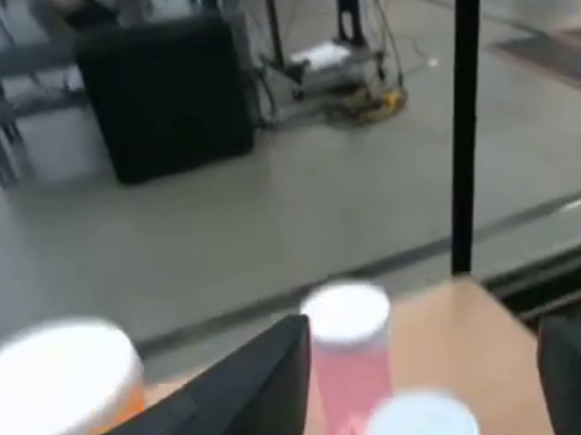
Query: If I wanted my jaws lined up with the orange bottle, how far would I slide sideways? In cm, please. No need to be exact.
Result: 9 cm to the left to line up with the orange bottle.
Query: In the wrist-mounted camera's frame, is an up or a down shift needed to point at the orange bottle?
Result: Looks like down.
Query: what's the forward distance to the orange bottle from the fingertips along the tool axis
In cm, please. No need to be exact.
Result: The orange bottle is 3 cm ahead.
